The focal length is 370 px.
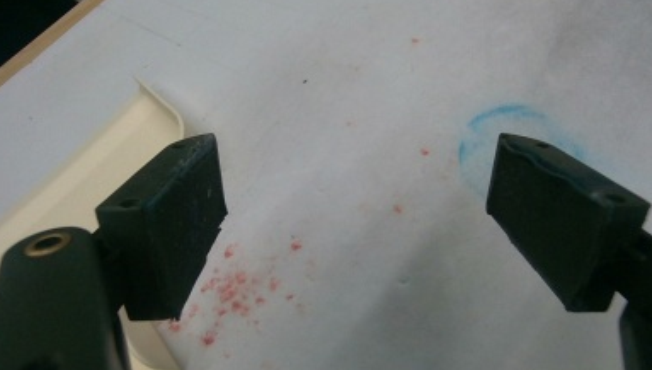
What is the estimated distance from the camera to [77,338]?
0.173 ft

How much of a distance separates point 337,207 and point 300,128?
5.2 cm

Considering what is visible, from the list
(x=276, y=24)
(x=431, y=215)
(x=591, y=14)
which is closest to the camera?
(x=431, y=215)

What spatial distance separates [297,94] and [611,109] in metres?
0.15

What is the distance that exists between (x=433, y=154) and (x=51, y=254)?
0.444 ft

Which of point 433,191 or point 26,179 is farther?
point 26,179

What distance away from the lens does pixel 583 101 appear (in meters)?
0.15

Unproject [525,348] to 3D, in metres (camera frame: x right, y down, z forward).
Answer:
(0.063, 0.052, 0.115)

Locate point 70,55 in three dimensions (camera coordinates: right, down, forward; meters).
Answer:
(-0.219, -0.111, 0.320)

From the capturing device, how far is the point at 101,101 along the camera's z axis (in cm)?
26.7

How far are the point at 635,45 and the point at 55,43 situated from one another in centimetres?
43.2

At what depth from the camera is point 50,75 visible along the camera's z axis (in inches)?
12.32

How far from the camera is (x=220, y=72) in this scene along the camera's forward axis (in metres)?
0.24

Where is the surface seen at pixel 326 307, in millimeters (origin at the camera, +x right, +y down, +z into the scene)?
(0, 47, 143)

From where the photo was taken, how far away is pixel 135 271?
76 millimetres

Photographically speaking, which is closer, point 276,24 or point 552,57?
point 552,57

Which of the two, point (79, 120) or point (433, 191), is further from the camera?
point (79, 120)

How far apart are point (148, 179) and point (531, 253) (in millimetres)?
92

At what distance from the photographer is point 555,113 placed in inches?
5.90

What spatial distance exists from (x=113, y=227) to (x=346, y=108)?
0.14m

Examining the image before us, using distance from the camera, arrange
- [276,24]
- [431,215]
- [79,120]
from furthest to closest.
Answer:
[79,120] > [276,24] > [431,215]

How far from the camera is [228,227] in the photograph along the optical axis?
176 millimetres

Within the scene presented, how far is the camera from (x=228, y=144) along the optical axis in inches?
8.00
